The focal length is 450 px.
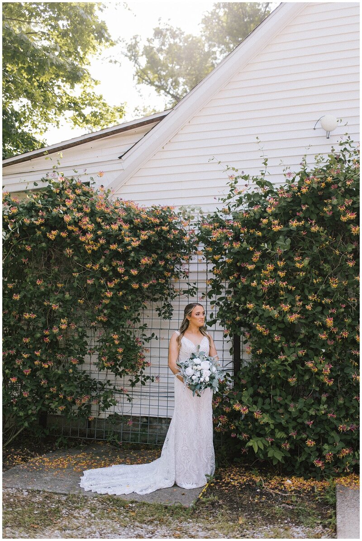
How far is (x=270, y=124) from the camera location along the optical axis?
5.86 metres

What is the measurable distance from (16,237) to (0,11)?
2493 mm

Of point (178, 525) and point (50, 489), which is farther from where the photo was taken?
point (50, 489)

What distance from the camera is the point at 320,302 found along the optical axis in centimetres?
458

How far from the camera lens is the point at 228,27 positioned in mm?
20422

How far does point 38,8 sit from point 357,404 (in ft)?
41.4

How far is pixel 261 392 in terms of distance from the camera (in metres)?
4.74

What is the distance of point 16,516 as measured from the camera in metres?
3.75

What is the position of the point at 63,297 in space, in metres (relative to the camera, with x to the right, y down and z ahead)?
(-1.44, 0.33, 5.48)

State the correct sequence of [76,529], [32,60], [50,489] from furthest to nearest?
1. [32,60]
2. [50,489]
3. [76,529]

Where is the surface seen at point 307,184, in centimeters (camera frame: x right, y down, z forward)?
(129, -87, 455)

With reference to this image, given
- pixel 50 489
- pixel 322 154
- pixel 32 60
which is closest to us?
pixel 50 489

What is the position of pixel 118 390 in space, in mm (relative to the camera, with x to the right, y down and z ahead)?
(-790, 1517, 5645)

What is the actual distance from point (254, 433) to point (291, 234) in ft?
7.01

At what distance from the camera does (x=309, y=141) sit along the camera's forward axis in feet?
18.6

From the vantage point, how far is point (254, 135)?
5914mm

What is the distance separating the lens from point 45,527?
3600 mm

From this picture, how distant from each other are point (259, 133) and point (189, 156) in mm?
985

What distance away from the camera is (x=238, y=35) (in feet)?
66.3

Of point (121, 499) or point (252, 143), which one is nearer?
point (121, 499)

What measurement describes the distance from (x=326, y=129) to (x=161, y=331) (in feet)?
10.7

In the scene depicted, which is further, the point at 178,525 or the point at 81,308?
the point at 81,308

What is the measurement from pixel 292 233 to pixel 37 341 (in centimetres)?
335
